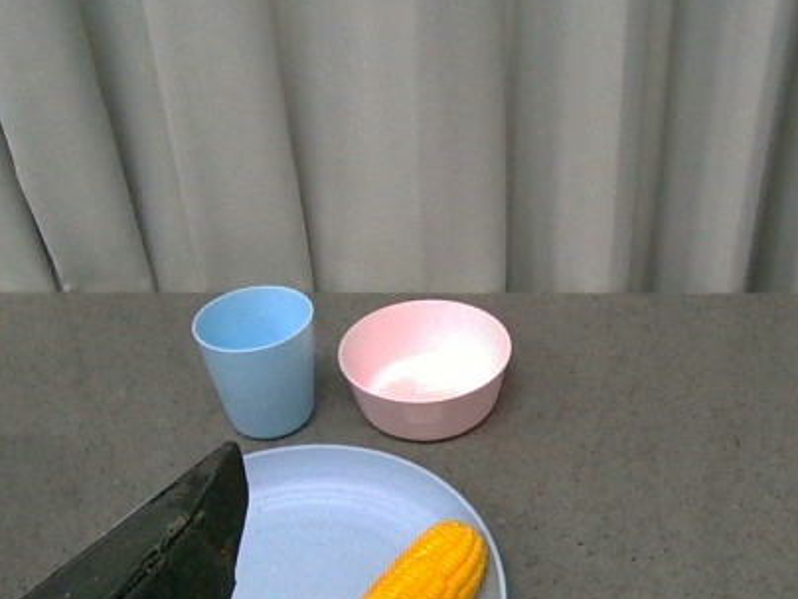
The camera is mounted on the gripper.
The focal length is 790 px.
Query: Which side, right or left, should the arm veer to deliberately nudge the cup?
1. left 2. right
Result: 1
Query: Gust hitting the cup on its centre-facing side: would it move right or left in the photo?
1. right 2. left
Result: 2
